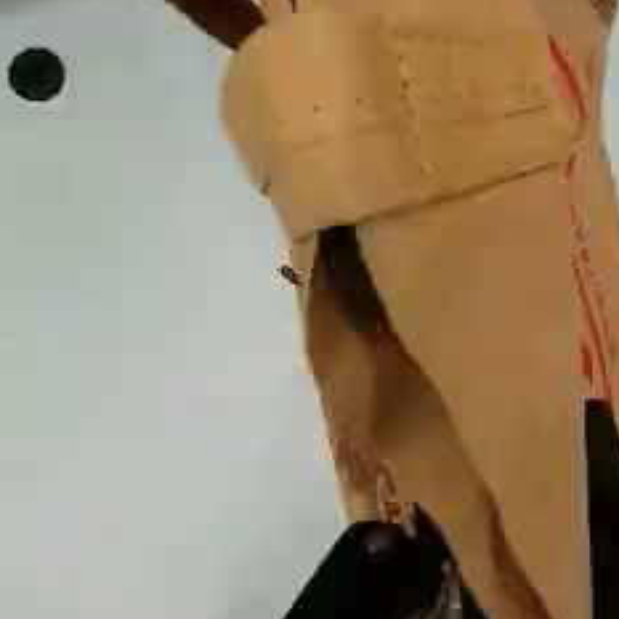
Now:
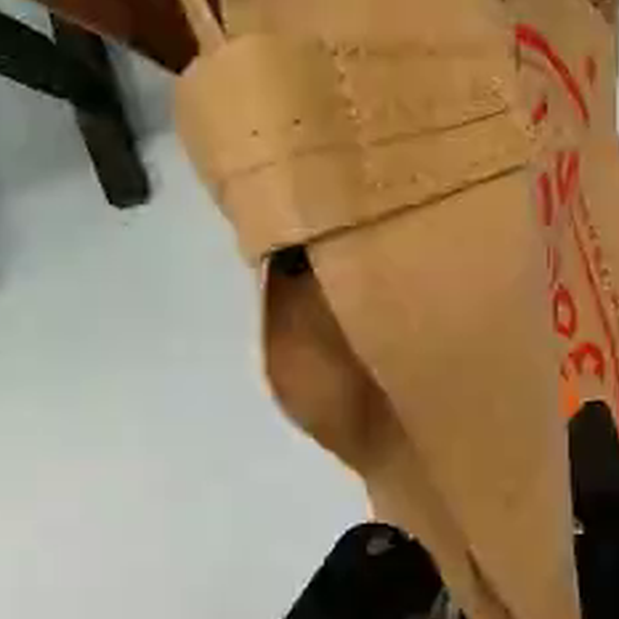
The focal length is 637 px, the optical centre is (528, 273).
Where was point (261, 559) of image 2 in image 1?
[58, 584]
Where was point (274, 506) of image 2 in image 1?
[79, 518]
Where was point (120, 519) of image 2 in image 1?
out of view
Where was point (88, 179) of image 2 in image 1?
out of view
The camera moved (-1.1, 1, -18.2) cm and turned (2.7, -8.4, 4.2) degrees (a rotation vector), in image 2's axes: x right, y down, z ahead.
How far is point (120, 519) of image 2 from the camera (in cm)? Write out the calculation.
Same point in image 1: out of view, so can't triangulate
Estimated depth ≈ 109.0 cm
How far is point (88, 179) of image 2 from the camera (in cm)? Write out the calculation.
Same point in image 1: out of view, so can't triangulate
Estimated depth ≈ 116.1 cm
